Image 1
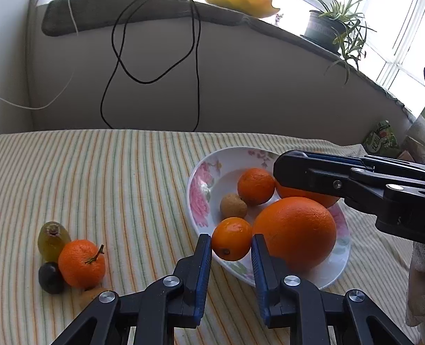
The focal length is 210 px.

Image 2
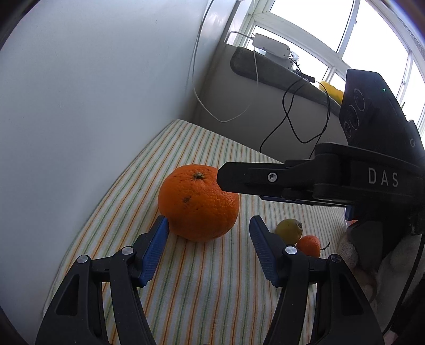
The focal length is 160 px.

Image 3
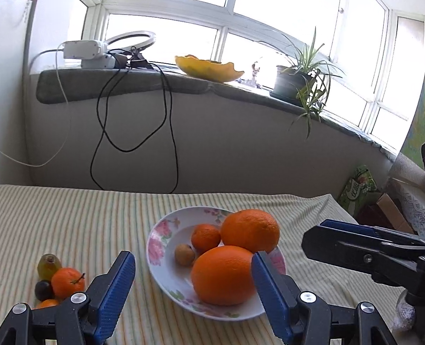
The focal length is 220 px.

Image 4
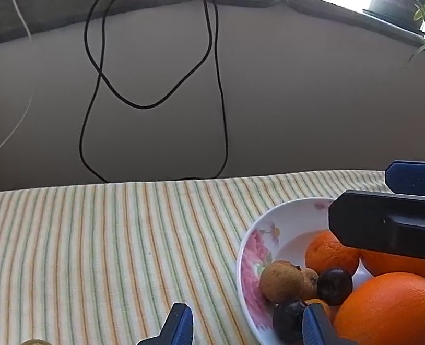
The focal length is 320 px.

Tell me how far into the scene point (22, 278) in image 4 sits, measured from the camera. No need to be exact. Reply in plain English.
Looks like 0.19 m.
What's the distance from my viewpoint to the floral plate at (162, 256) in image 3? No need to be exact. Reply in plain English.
Somewhere near 0.23 m.
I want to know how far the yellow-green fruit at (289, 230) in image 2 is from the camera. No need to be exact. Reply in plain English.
It's 0.16 m away.
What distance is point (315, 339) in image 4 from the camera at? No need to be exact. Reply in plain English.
I'd say 0.09 m.
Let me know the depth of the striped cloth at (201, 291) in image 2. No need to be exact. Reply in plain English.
I'd estimate 0.11 m.
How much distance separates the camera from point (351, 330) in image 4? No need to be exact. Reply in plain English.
Somewhere near 0.14 m.
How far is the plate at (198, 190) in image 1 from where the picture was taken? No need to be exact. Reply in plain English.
Approximately 0.19 m.
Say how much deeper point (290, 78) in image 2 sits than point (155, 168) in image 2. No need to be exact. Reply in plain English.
By about 0.16 m.
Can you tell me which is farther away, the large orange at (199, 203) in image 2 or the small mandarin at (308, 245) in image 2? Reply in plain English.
That's the small mandarin.
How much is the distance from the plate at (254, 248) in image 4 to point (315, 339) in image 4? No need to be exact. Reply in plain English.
approx 0.12 m
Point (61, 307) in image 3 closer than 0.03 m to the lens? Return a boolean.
false
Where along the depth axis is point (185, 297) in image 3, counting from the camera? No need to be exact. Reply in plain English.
0.19 m from the camera.
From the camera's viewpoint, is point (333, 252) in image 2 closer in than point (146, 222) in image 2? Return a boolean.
false
